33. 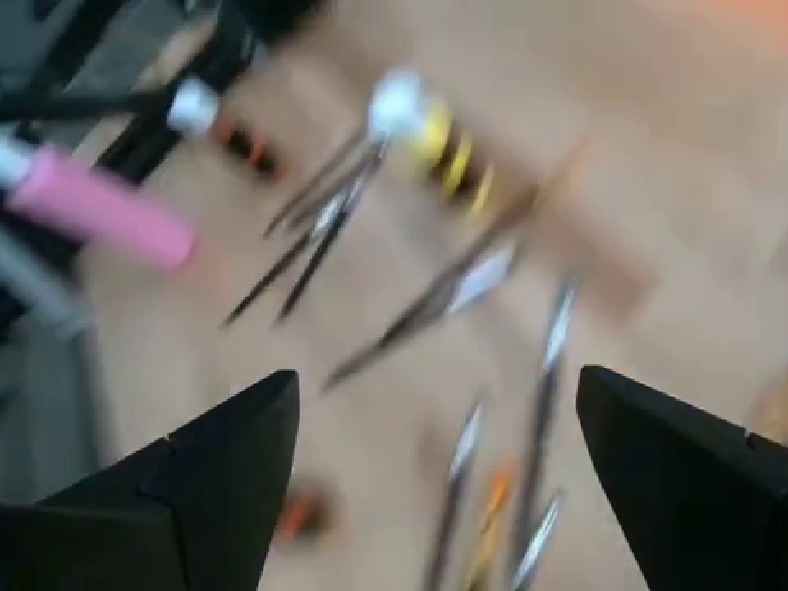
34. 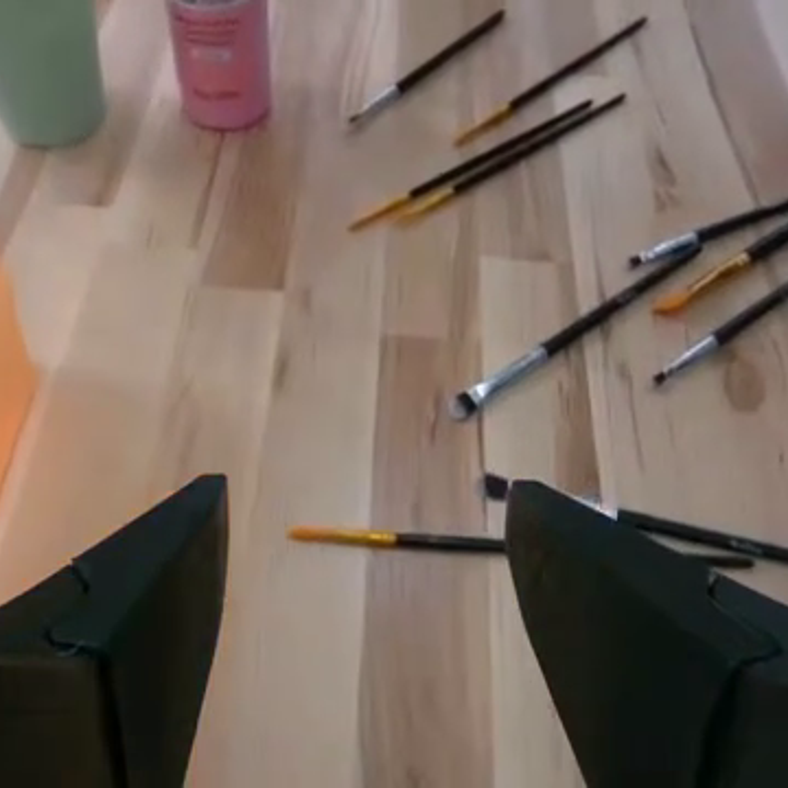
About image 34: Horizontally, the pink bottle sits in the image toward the left.
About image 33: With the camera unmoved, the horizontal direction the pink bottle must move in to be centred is right.
